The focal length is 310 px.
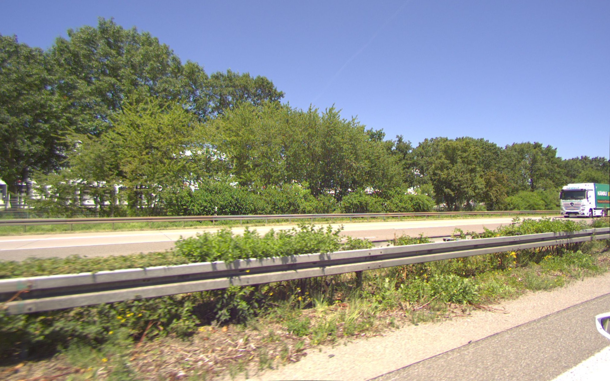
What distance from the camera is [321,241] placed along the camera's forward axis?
4269mm

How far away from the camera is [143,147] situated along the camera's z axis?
1010 inches

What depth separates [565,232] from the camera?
8117 millimetres

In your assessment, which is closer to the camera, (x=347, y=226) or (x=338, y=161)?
(x=347, y=226)

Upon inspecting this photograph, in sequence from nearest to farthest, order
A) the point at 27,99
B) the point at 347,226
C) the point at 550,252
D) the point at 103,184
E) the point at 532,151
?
1. the point at 550,252
2. the point at 347,226
3. the point at 103,184
4. the point at 27,99
5. the point at 532,151

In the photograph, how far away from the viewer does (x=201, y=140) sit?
2770cm

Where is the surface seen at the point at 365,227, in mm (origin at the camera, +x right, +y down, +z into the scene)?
(3373, 1907, 18014)

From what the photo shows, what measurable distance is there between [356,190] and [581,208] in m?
27.4

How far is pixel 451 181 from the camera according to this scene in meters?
38.3

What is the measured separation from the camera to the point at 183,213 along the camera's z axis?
2049cm

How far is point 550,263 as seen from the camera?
6872mm

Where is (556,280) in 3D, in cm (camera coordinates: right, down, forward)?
(444, 151, 557)

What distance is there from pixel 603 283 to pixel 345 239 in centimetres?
476

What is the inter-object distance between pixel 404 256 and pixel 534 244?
5.00 metres

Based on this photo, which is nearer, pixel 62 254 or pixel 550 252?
pixel 550 252

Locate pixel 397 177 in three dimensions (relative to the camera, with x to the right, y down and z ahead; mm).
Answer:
(10413, -1646, 35909)

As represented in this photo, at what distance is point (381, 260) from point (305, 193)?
2834 centimetres

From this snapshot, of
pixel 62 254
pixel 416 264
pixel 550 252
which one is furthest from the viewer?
pixel 62 254

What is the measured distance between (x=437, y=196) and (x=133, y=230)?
117ft

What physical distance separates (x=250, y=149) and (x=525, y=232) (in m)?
24.0

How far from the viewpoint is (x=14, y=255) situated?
8.36 meters

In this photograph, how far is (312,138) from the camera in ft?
120

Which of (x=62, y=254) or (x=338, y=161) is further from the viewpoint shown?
(x=338, y=161)
